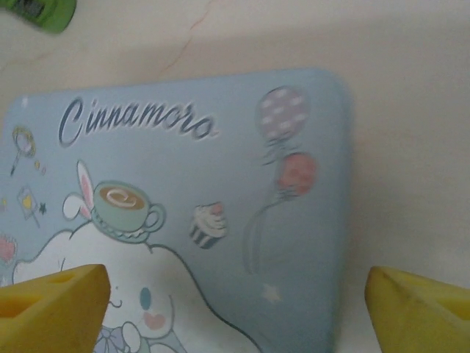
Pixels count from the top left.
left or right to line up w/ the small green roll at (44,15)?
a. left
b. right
a
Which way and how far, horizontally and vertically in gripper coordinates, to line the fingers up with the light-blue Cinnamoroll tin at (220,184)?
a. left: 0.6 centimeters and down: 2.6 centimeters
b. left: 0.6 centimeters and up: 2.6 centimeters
b
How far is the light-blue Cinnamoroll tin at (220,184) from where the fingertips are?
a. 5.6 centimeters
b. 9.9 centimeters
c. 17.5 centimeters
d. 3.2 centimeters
d
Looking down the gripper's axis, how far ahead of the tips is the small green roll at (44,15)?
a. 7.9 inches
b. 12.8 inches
a
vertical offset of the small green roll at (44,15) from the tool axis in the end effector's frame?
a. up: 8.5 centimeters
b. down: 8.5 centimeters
a
